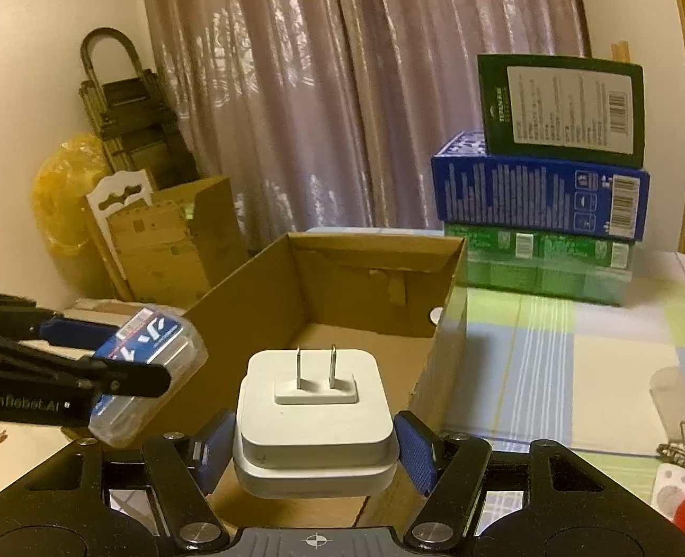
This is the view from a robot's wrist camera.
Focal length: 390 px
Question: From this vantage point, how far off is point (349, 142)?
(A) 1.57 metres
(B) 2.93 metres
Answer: A

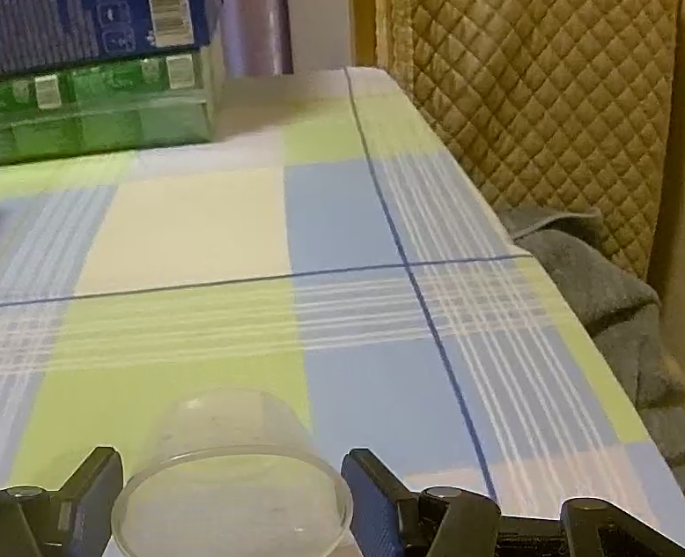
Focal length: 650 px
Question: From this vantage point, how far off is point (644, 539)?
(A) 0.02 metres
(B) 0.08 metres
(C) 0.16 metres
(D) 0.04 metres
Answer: B

